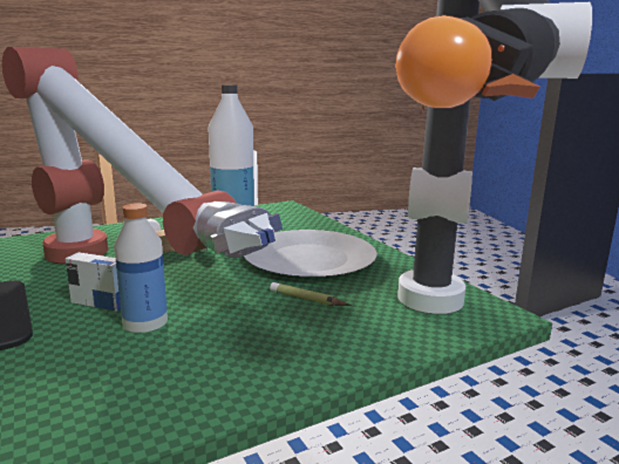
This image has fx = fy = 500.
range the box at column 93, row 280 to the plate at column 313, row 253 = 40.0 centimeters
camera depth of the box at column 93, row 280 = 71.0 centimeters
depth at the bottle at column 140, row 272 = 63.3 centimeters
depth to the plate at column 313, row 253 = 94.5 centimeters
estimated depth of the spot at pixel column 60, row 259 = 87.6 centimeters
true distance the marker at column 306, row 294 to the bottle at column 140, row 272 = 25.0 centimeters
